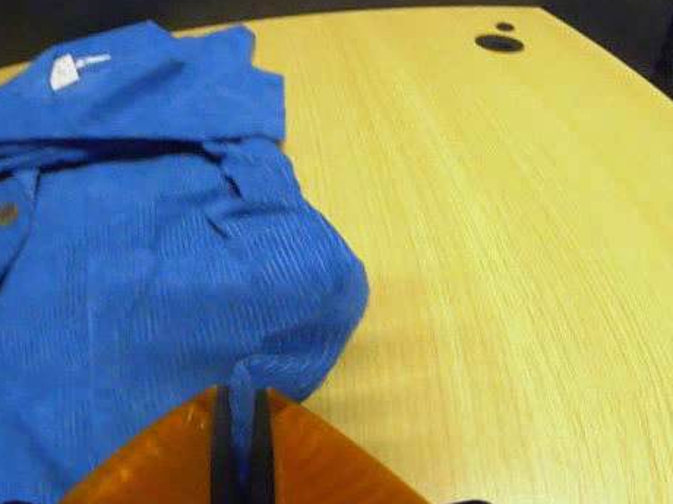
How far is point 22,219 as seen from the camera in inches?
10.59

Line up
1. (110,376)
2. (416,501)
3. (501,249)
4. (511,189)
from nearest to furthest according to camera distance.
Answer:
1. (416,501)
2. (110,376)
3. (501,249)
4. (511,189)

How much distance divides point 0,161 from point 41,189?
54mm

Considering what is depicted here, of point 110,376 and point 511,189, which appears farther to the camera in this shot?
point 511,189

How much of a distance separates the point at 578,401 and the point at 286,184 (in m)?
0.222

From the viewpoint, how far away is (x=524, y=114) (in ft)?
1.173

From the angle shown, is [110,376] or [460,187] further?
[460,187]

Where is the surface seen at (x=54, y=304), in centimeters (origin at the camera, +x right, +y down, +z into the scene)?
(-15.3, 3.7, 22.5)

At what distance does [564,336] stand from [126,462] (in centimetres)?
20.6

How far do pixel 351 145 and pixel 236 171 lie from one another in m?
0.089

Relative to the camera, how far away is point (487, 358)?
21.3 cm

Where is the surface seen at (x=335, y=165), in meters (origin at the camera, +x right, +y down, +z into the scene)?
(0.001, -0.066, 0.315)

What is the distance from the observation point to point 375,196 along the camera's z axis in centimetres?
29.4

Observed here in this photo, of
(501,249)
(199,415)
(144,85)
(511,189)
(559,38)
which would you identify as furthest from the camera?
(559,38)

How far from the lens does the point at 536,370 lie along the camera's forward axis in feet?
0.679

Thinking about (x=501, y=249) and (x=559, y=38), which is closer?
(x=501, y=249)

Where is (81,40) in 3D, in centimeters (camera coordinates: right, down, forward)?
(-32.3, -31.3, 48.5)

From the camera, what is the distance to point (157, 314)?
224 millimetres

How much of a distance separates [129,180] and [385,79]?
249 mm

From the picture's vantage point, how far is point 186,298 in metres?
0.231

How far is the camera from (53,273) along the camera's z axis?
24.0cm

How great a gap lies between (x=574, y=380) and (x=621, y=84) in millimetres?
378

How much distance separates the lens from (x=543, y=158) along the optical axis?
0.316 meters
